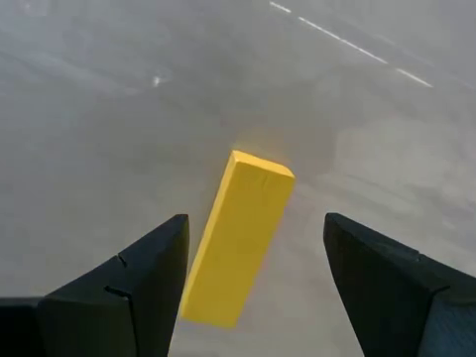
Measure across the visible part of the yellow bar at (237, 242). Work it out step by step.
Actual span ~ 2.6 cm
Opposite edges: (203, 231), (265, 252)
Span in pixels = sqrt((265 - 203)**2 + (252 - 231)**2) = 65 px
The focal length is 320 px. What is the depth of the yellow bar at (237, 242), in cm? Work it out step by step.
Depth = focal length * actual span / span in pixels = 320 * 2.6 / 65 = 12.8 cm
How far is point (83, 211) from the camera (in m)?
0.140
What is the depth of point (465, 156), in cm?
14.1
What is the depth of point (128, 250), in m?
0.078
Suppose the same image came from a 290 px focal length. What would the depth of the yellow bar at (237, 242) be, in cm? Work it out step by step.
Depth = focal length * actual span / span in pixels = 290 * 2.6 / 65 = 11.6 cm
